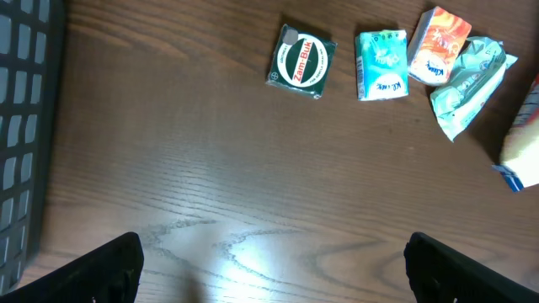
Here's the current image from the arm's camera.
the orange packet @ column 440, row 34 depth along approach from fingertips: 262 mm.
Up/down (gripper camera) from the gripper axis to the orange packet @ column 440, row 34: Up.
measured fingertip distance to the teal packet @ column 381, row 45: 281 mm.
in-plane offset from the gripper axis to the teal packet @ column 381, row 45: 121 mm right / 45 mm up.
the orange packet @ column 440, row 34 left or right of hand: Right.
